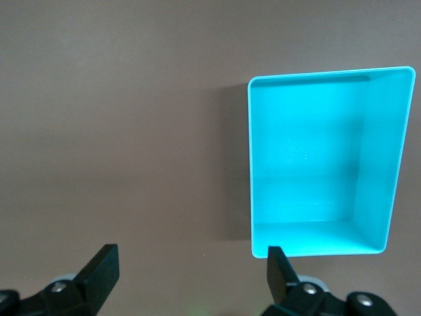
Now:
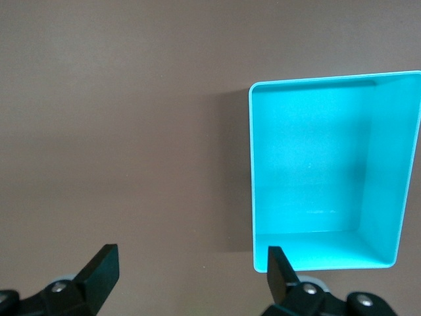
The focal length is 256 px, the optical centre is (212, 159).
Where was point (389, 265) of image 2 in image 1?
[380, 251]
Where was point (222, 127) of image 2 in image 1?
[222, 120]
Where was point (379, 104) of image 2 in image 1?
[372, 99]
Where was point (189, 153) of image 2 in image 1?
[191, 146]
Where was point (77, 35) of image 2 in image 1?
[83, 31]
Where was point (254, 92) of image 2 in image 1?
[252, 86]
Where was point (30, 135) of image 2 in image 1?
[38, 128]
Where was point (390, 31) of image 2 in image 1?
[383, 29]
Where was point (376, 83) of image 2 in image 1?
[369, 78]
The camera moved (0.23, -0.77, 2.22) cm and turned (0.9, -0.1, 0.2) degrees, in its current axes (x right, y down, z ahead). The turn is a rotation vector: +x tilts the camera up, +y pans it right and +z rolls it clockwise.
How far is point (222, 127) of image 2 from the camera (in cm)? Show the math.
In image 1: (222, 120)
Lens distortion: small
Corrected for the turn = (222, 120) rotated by (-0.9, 0.1, -0.2) degrees = (222, 124)
Parallax in y = 124 − 127 = -3 px, too small to triangulate
Depth by eye ≈ 47.3 cm
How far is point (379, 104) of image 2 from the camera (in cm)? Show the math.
In image 1: (372, 99)
Lens distortion: small
Corrected for the turn = (372, 99) rotated by (-0.9, 0.1, -0.2) degrees = (372, 103)
Parallax in x = 372 − 379 = -7 px, too small to triangulate
Depth by eye ≈ 43.8 cm
